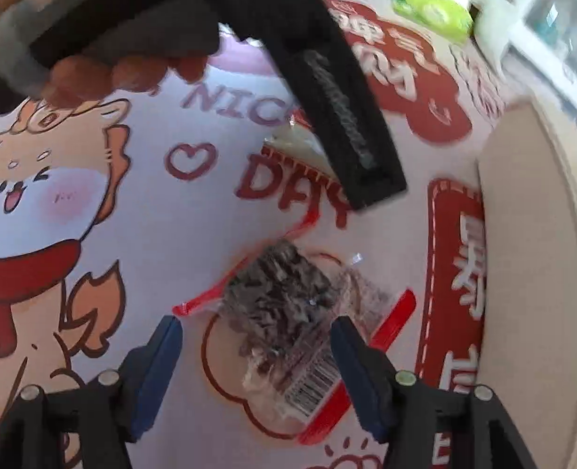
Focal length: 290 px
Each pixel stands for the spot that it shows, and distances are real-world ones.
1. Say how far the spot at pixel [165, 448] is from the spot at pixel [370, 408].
4 inches
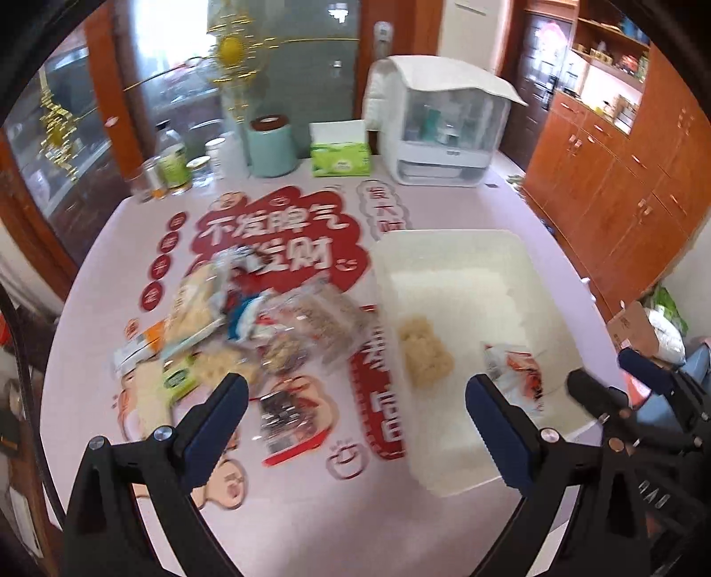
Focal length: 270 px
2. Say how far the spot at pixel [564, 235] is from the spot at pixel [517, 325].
71 inches
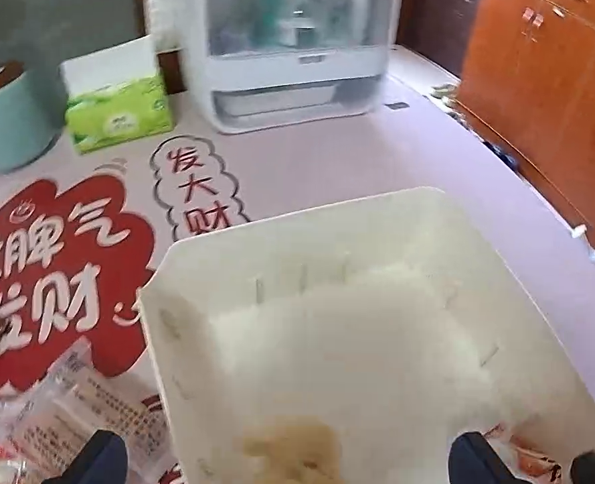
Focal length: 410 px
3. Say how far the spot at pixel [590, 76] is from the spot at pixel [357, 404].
70 inches
